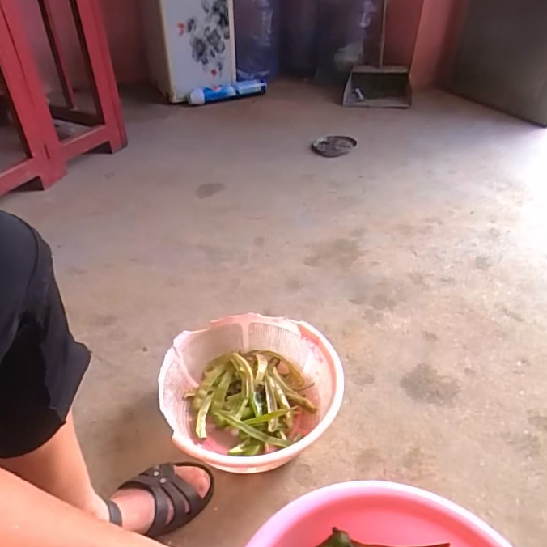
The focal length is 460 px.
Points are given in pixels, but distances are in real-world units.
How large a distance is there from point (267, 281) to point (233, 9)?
122.2 cm

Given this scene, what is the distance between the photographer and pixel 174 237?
1.214 m

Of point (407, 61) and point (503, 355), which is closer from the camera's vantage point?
point (503, 355)

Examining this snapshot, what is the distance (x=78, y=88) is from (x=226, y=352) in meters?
1.124

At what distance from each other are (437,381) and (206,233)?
0.676 metres

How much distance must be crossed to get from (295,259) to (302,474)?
0.521m

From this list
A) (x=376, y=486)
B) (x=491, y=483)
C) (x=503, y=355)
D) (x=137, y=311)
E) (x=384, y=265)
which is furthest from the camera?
(x=384, y=265)

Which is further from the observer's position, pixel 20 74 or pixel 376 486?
pixel 20 74

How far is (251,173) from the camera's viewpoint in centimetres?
141.3

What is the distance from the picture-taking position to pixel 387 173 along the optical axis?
55.85 inches

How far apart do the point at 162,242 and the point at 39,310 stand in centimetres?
79.3

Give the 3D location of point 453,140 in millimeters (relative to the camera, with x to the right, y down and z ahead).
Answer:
(647, -478, 1648)

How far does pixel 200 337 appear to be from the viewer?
82.2 cm

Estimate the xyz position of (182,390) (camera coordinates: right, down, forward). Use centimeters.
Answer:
(-15.7, 20.1, 79.0)

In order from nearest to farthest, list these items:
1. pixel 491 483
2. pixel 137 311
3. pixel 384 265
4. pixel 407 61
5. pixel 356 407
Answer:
pixel 491 483
pixel 356 407
pixel 137 311
pixel 384 265
pixel 407 61

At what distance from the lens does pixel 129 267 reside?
1.081m

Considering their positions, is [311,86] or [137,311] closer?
[137,311]

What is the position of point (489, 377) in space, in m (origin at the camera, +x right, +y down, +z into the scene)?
(0.393, 0.189, 0.834)

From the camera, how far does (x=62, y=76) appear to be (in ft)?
4.843

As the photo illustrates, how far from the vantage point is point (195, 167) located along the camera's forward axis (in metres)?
1.430

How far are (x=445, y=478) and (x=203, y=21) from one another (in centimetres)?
177.5

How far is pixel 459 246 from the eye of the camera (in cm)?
113.7

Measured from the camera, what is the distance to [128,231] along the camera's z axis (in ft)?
4.110
